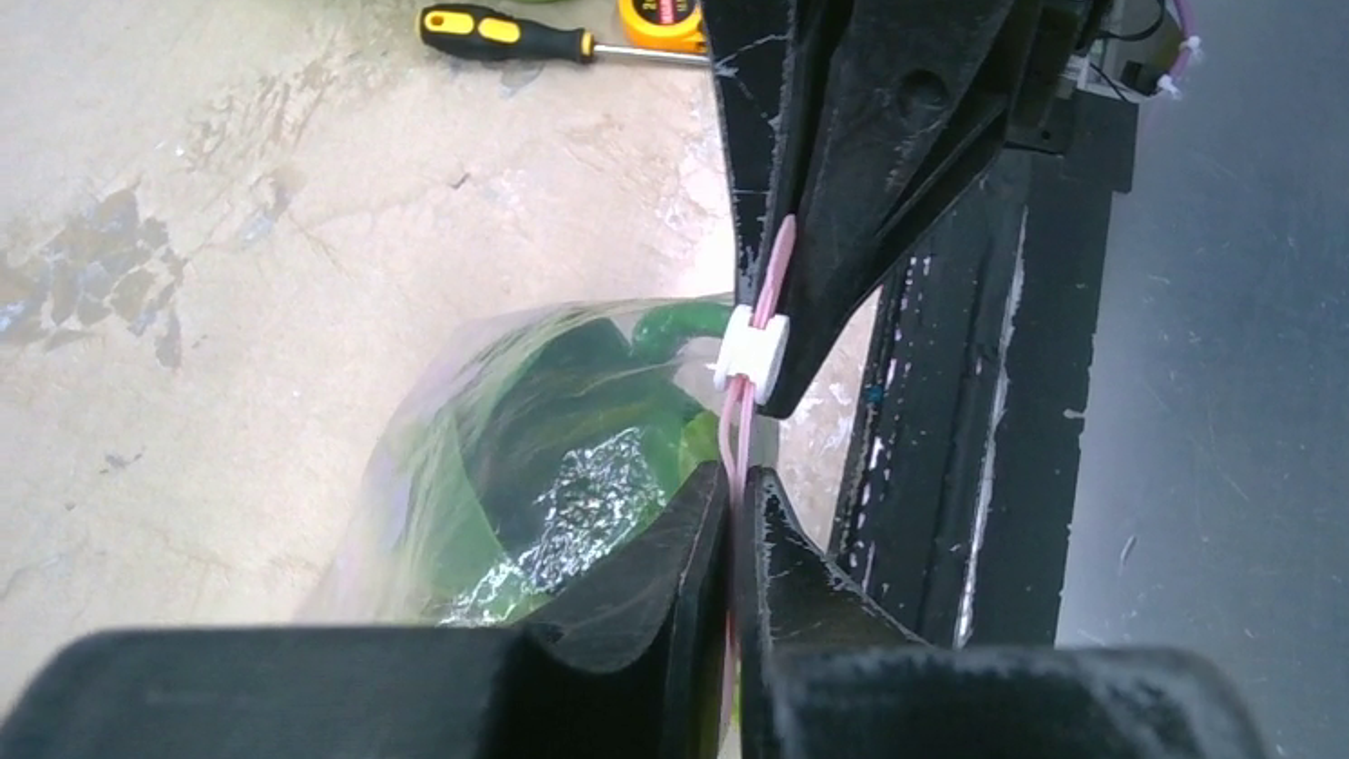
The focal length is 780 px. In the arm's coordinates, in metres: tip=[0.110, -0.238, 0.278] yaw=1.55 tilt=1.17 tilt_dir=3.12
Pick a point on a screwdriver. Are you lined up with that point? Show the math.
Screwdriver: at (477, 33)
Going straight down, the gripper lands at: (748, 564)
Error right in the picture ≈ -0.166 m
Error up in the picture ≈ 0.298 m
Picture right, in the arm's axes = (cos(yaw), sin(yaw)) = (cos(1.55), sin(1.55)) = (0.021, 1.000)
Picture up, in the arm's axes = (-sin(yaw), cos(yaw)) = (-1.000, 0.021)
Move = error right × picture right + error up × picture up = -0.166 × (0.021, 1.000) + 0.298 × (-1.000, 0.021) = (-0.301, -0.160) m
Target = tip + move = (0.110, -0.238) + (-0.301, -0.160) = (-0.191, -0.398) m
Distance to move = √((-0.301)² + (-0.160)²) = 0.341 m
Lined up (within 0.02 m)? 0.341 ≥ 0.02, so no
